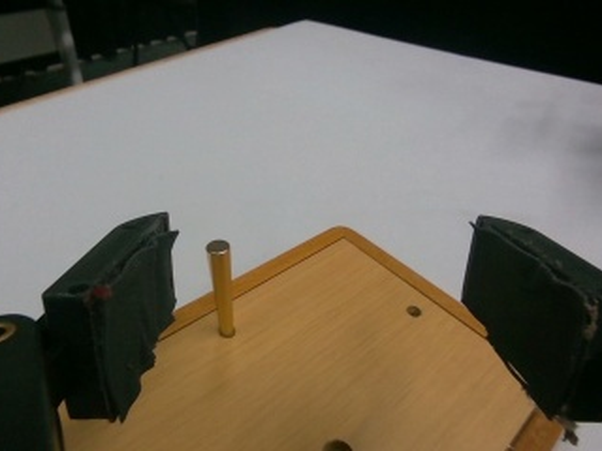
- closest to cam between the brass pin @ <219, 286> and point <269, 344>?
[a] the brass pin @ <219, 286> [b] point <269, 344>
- [a] the brass pin @ <219, 286>
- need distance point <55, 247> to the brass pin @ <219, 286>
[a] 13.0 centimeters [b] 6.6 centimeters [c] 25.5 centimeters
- [a] 13.0 centimeters
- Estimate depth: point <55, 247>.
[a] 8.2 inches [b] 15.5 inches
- [a] 8.2 inches
